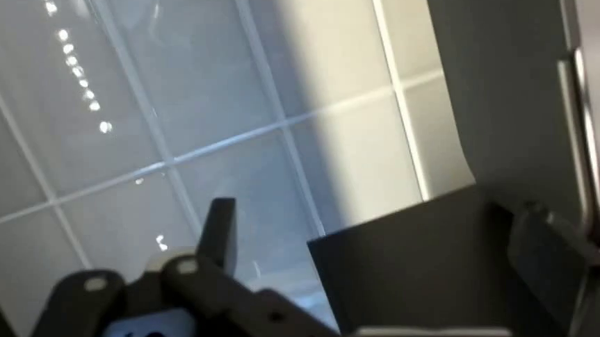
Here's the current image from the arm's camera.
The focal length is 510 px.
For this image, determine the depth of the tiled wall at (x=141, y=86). approx. 40.8 cm
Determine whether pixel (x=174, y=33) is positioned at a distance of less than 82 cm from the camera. yes
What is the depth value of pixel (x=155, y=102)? approx. 41.4 cm
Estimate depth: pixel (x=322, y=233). approx. 47.8 cm
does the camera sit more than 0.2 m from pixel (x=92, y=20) yes
